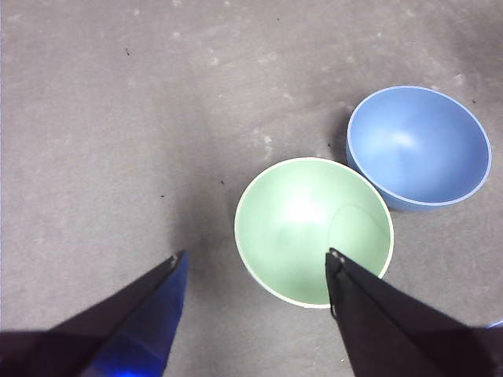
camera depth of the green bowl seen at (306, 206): 40.8cm
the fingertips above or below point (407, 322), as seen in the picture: above
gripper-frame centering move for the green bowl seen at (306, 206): right: 5.7cm, then down: 8.9cm
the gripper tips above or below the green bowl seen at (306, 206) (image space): below
